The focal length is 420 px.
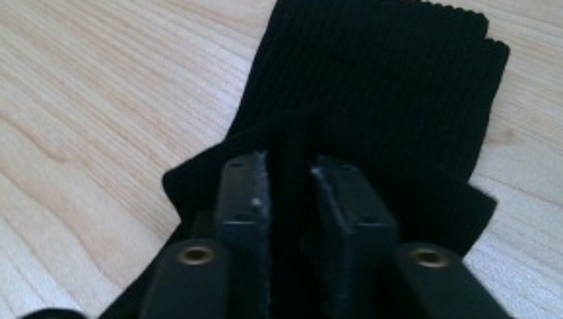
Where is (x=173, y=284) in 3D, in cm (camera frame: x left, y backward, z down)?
(1.6, -6.1, 1.9)

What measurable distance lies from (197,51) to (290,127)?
0.229 feet

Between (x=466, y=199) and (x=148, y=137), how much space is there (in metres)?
0.103

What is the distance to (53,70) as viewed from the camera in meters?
0.163

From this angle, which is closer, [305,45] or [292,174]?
[292,174]

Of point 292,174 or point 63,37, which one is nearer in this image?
point 292,174

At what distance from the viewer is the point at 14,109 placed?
0.156 metres

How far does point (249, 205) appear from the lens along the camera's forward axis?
7.9 cm

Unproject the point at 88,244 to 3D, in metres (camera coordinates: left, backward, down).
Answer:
(0.063, -0.132, 0.028)

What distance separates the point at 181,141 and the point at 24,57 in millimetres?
81

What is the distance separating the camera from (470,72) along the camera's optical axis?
0.130 meters

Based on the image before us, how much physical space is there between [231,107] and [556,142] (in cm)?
10.5

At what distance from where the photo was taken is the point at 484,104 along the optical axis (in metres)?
0.128

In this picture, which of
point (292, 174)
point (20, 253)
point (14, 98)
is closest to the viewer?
point (292, 174)

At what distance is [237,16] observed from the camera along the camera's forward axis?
168 millimetres

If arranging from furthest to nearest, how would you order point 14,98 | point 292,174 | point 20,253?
point 14,98 > point 20,253 > point 292,174

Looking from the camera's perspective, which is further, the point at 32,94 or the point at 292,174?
the point at 32,94

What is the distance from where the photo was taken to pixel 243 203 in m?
0.080

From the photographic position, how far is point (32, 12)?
0.579 feet

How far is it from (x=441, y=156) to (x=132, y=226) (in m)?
0.096

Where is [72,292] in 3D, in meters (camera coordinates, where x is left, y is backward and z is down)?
(0.065, -0.126, 0.042)

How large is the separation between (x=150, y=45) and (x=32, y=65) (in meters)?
0.049

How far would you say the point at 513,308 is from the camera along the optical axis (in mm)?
119
